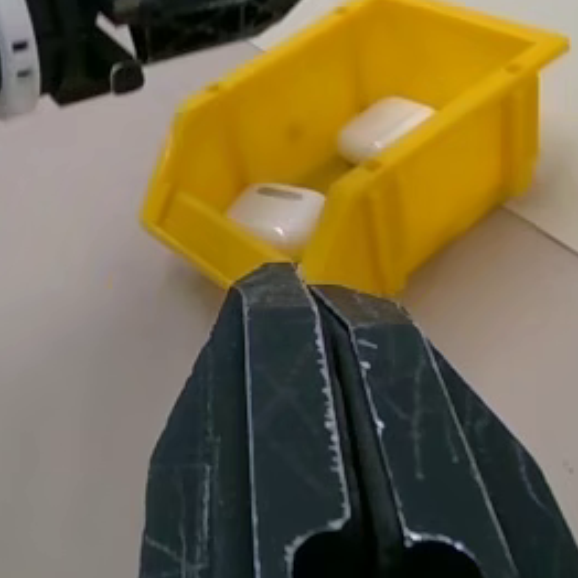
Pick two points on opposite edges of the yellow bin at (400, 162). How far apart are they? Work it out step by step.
True size ≈ 16.2 cm
Edge pixels: (185, 101), (516, 196)
Size in the image = √((516 − 185)² + (196 − 101)²) = 344 px
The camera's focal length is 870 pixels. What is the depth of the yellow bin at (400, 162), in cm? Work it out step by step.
Distance from the camera = focal length × true size / size in the image = 870 × 16.2 / 344 = 41.0 cm
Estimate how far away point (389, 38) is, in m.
0.453
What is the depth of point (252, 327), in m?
0.074
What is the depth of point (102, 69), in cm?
31.7
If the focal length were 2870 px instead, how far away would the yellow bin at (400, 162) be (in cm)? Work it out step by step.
Distance from the camera = focal length × true size / size in the image = 2870 × 16.2 / 344 = 135.2 cm
